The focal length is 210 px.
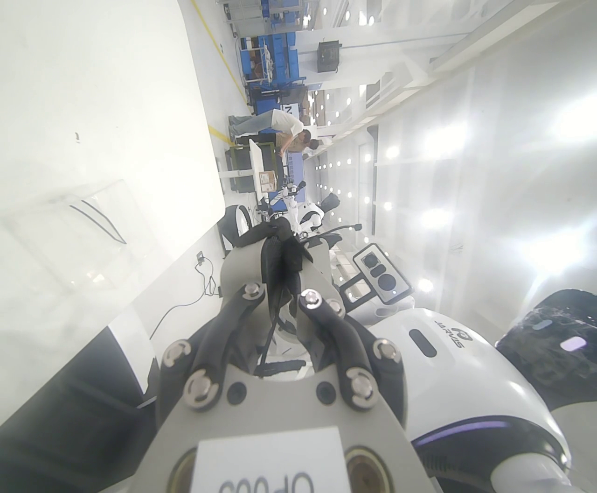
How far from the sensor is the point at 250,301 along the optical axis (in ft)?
0.301

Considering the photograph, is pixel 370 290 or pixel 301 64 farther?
pixel 301 64

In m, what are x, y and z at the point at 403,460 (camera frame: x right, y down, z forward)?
(0.028, 0.051, 0.049)

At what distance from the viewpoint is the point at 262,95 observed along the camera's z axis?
17.076 feet

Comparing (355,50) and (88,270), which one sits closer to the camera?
(88,270)

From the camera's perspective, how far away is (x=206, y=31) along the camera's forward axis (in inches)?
115.75

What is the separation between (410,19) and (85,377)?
698.4cm

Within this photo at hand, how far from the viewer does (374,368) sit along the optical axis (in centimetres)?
7.1

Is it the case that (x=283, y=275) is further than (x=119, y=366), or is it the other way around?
(x=119, y=366)

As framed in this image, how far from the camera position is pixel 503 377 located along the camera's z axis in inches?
13.81

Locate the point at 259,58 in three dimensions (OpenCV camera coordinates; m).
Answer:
(-0.648, -4.296, 4.807)

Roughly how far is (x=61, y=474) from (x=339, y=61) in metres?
6.625

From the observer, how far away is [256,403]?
0.059m

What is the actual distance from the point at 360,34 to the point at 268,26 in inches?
79.03

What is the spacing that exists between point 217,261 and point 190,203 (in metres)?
1.998

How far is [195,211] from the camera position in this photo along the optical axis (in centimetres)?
52.2

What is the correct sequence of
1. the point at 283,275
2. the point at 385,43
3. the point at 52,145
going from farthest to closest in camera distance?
the point at 385,43 > the point at 52,145 > the point at 283,275

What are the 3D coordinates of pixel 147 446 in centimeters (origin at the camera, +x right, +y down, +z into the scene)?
(-35.9, 51.7, 53.6)

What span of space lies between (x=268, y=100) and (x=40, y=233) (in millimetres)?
6254

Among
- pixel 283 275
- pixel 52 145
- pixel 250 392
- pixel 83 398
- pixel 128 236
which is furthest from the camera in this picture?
pixel 83 398

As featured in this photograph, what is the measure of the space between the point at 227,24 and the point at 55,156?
5.713 m

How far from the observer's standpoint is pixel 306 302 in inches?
3.67

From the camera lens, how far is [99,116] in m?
0.271
